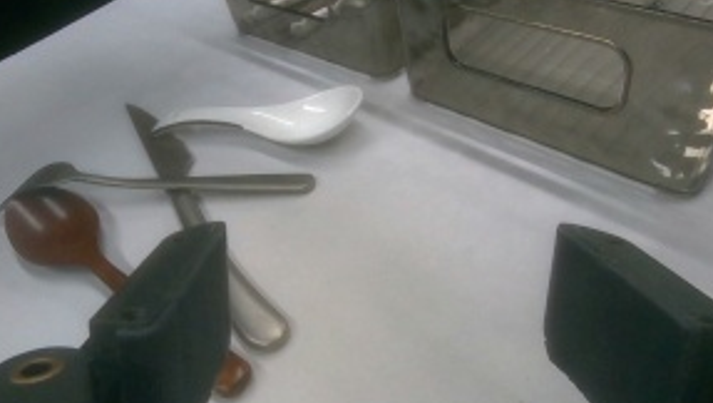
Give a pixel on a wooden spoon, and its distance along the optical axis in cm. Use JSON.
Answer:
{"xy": [55, 227], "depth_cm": 26.5}

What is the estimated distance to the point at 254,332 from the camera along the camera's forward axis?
21.3 centimetres

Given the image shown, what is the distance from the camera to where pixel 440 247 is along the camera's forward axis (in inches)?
9.00

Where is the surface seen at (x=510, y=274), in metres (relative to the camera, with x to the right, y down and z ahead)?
(0.060, 0.029, 0.213)

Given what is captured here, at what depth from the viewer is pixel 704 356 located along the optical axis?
0.068 m

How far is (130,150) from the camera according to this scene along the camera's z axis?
0.323 metres

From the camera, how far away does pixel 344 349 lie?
8.07 inches

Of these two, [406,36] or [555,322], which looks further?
[406,36]

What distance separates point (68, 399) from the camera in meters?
0.059

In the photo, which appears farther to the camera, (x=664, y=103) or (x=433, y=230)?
(x=433, y=230)

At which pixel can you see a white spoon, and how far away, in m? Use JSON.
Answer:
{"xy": [267, 118], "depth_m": 0.296}

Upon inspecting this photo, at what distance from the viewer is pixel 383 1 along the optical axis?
0.281 metres

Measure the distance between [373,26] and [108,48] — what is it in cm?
24.6

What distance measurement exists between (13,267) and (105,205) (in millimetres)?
56

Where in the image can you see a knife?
(187, 212)

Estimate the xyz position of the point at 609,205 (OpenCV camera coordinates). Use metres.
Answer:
(0.105, 0.002, 0.226)

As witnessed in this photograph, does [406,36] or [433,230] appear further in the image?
[406,36]

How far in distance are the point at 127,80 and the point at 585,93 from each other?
303 mm

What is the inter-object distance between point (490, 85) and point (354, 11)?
0.291ft

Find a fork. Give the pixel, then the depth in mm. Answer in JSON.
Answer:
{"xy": [172, 182], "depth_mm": 283}

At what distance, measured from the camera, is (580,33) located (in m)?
0.202
